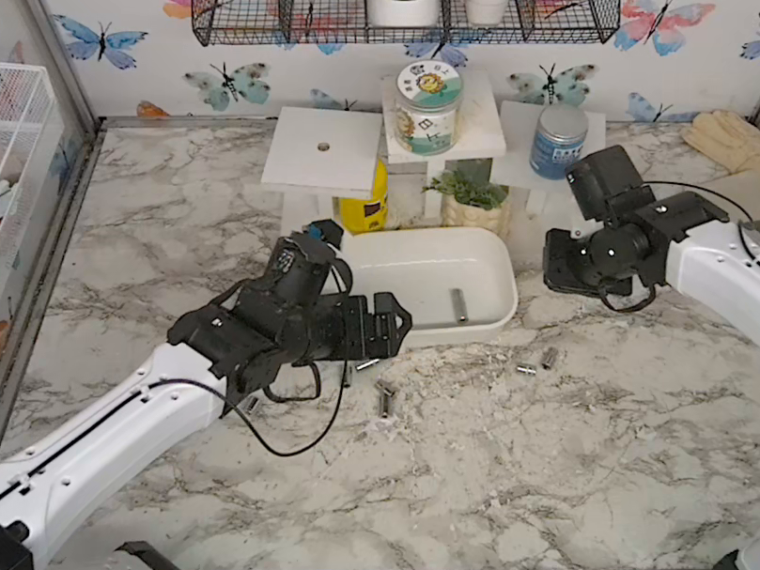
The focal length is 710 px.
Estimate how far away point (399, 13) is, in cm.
94.0
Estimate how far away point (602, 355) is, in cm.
96.1
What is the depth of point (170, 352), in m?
0.561
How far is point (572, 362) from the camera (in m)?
0.959
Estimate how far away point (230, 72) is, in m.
1.208
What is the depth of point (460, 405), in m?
0.917
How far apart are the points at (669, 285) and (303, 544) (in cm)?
51.1
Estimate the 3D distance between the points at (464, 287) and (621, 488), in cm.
32.6
